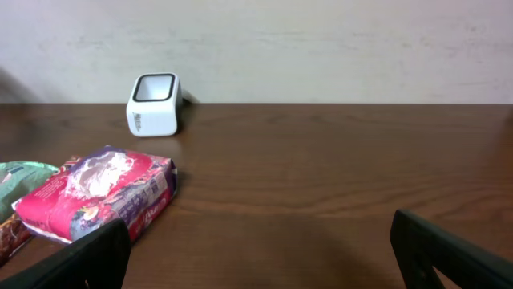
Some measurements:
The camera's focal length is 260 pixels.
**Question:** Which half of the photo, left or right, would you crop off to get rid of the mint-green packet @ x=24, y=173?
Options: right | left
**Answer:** left

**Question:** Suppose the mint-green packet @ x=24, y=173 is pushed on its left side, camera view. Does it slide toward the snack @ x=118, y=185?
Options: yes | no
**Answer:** yes

